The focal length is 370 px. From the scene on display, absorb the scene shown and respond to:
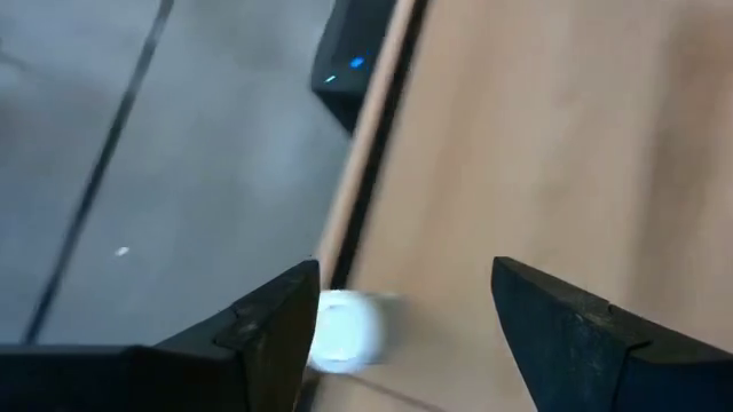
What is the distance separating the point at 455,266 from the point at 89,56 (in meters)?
2.29

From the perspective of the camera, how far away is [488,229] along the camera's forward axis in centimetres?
30.4

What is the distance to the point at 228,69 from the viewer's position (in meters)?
1.57

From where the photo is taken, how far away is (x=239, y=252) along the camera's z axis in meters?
1.35

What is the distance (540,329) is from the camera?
0.08 meters

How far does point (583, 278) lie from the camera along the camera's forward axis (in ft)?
0.92

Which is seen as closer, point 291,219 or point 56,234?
point 291,219

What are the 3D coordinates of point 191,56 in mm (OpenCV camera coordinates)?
(-791, -684, 1643)

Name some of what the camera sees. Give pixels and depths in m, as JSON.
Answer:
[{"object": "white cap", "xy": [343, 330], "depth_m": 0.216}]

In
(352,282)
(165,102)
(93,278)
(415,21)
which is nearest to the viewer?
(352,282)

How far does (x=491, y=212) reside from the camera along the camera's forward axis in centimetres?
30.6

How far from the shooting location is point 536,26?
33.2 centimetres

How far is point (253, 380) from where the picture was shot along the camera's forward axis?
62mm

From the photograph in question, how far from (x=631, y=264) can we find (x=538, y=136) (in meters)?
0.12

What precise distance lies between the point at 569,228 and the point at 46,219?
212.3cm

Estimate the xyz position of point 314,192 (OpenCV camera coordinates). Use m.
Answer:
(-0.195, -0.061, 1.329)

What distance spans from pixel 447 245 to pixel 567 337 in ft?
0.79

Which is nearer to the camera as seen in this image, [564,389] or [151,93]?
[564,389]
